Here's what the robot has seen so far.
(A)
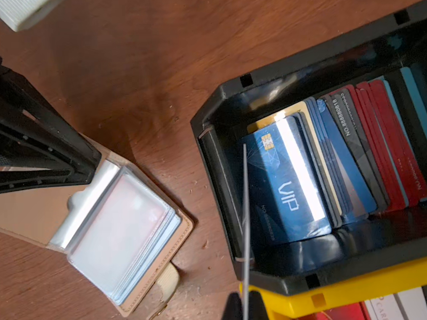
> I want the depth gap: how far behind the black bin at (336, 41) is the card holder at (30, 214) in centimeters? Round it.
13 centimeters
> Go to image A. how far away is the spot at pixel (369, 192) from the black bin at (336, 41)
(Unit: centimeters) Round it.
10 centimeters
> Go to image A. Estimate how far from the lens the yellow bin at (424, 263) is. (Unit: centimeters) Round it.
14 centimeters
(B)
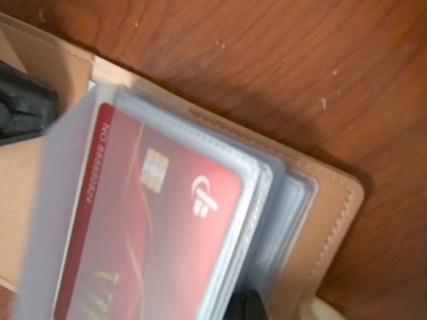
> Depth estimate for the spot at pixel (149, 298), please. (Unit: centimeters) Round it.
9 centimeters
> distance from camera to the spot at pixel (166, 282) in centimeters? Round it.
9 centimeters
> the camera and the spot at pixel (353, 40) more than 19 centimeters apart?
no
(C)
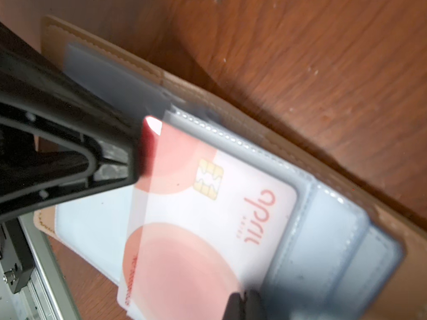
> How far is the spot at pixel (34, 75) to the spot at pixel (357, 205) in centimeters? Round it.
10 centimeters
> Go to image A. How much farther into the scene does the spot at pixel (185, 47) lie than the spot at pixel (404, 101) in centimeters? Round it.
7 centimeters
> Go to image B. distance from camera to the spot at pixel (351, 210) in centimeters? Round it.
8 centimeters
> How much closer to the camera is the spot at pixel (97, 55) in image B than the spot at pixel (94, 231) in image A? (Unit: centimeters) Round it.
17 centimeters
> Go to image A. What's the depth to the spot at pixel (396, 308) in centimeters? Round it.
19 centimeters
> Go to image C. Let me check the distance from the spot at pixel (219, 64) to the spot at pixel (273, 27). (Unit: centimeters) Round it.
2 centimeters
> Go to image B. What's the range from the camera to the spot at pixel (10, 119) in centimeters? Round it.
11 centimeters
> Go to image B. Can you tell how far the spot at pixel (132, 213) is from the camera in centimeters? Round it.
9 centimeters
